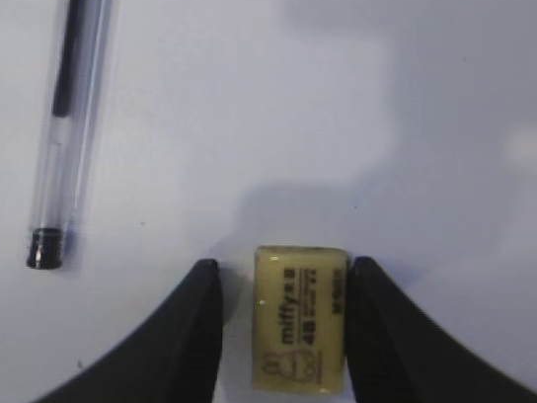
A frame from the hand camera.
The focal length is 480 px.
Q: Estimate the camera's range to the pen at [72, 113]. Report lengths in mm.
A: 125 millimeters
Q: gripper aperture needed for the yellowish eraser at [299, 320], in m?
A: 0.021 meters
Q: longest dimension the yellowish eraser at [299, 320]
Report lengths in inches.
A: 1.3 inches
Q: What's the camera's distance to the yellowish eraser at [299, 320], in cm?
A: 11.3 centimeters
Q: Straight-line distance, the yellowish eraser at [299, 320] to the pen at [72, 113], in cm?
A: 7.7 centimeters
